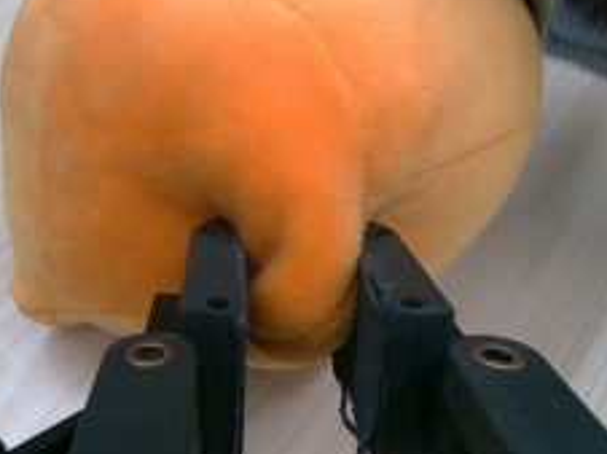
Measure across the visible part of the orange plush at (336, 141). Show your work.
Physical size ≈ 10.0 cm
Edges: (4, 141), (530, 141)
Size in pixels = 530 − 4 = 526 px
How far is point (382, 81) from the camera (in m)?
0.091
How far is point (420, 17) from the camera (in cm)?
11.0
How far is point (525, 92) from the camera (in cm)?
10.6
